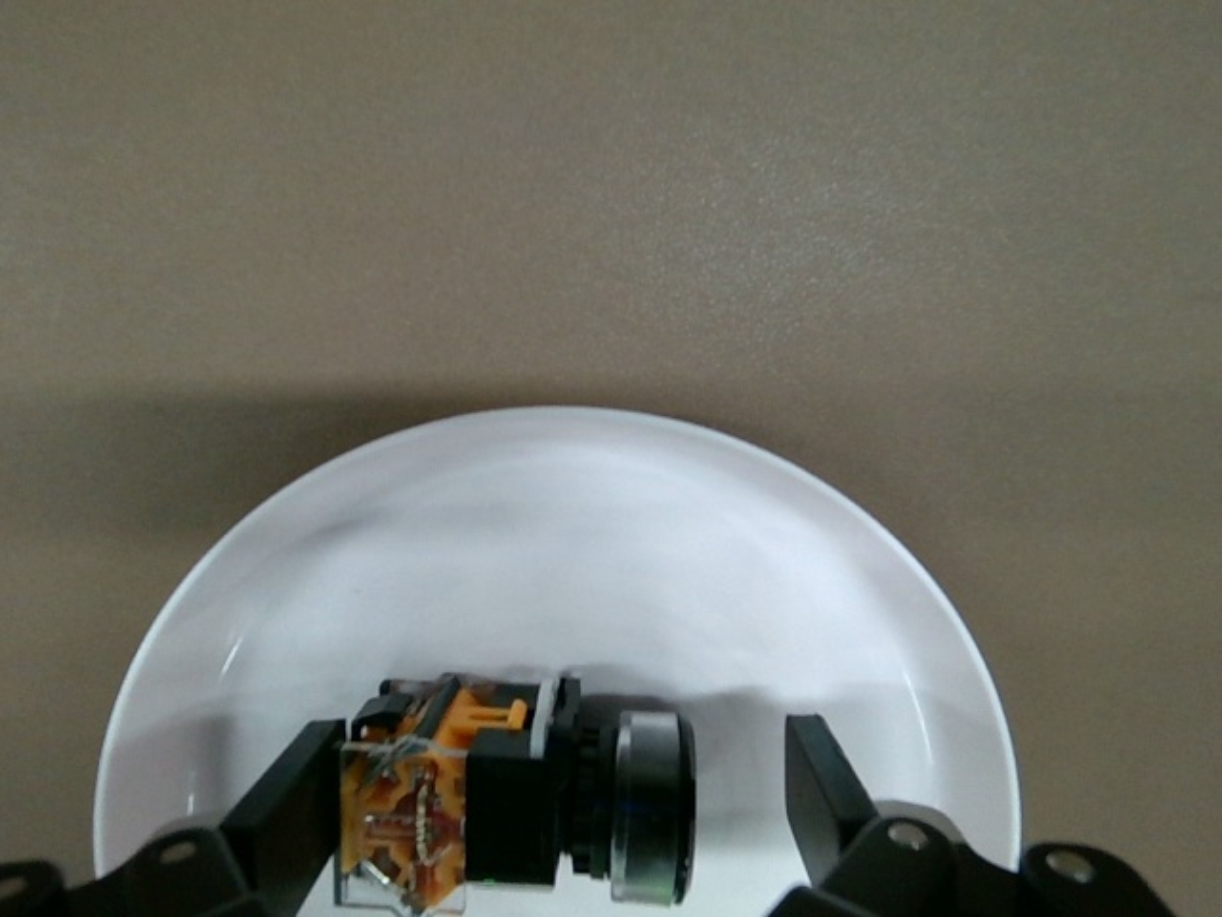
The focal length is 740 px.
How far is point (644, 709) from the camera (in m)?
0.159
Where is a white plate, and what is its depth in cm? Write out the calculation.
Position in the image: (634, 553)
Edge pixels: (154, 625), (994, 687)
Size in pixels = √((994 - 154)² + (687 - 625)²) = 842 px
Actual size ≈ 16.2 cm
Depth = focal length · actual size / size in pixels = 740 · 16.2 / 842 = 14.2 cm
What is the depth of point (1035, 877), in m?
0.094
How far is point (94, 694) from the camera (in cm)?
16.1
